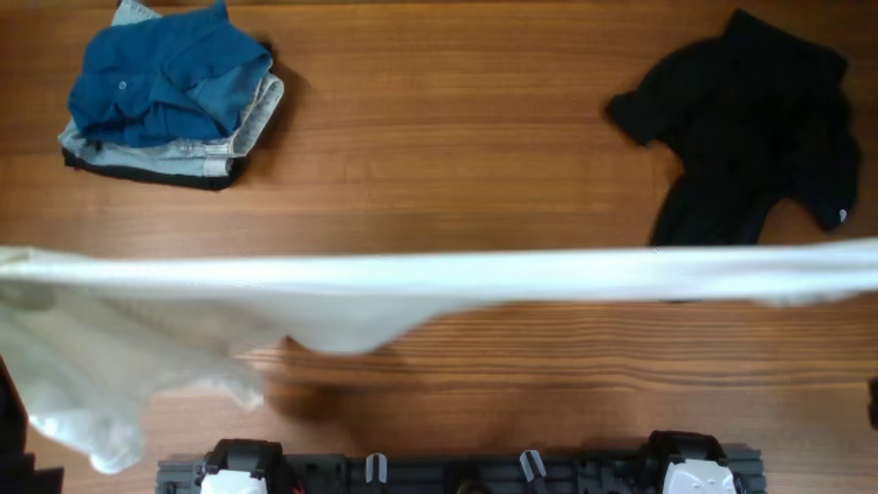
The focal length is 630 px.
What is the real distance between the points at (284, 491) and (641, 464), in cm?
41.2
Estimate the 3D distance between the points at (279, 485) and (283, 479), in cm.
0.9
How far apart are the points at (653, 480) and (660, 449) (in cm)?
4.3
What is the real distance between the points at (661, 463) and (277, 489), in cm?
43.1
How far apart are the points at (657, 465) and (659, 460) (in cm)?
0.6
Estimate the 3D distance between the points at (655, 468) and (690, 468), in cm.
5.1
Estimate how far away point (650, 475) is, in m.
0.712
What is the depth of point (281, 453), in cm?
72.7
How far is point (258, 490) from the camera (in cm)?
65.7
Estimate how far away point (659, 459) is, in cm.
70.2
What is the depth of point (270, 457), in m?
0.686
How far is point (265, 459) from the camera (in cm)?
68.4
